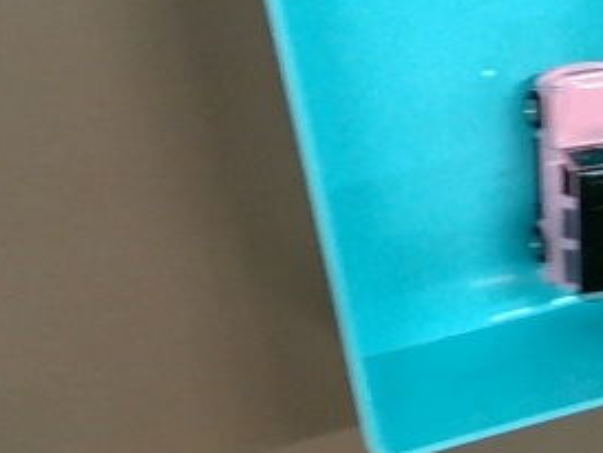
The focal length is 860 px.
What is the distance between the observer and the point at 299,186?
0.494 meters

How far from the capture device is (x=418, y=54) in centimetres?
48.3

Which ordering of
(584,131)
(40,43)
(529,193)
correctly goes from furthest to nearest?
(529,193), (584,131), (40,43)

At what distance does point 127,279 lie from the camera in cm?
49.4

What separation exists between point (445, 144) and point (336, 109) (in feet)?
0.222

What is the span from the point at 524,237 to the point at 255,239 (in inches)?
6.44

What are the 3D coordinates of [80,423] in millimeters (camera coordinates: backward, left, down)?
(-514, 134, 119)

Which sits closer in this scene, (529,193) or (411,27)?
(411,27)

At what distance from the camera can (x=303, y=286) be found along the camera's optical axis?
1.676 ft

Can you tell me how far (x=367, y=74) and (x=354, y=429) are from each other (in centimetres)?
22.1

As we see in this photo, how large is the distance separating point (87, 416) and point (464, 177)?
267mm

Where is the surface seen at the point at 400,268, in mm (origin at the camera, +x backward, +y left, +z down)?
(-518, -59, 25)

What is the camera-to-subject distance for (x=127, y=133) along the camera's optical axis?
1.547 ft

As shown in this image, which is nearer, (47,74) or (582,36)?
(47,74)

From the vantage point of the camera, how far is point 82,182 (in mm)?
475

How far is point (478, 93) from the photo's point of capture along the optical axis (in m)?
0.495

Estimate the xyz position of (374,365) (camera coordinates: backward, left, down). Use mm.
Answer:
(-521, -43, 84)

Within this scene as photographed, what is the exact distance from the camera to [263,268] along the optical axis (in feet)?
1.653

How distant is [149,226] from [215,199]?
1.61 inches

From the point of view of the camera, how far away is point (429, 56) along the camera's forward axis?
19.08 inches

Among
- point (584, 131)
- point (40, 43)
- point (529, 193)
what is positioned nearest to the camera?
point (40, 43)

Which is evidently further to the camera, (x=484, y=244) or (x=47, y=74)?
(x=484, y=244)

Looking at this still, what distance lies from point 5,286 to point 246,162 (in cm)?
15.6
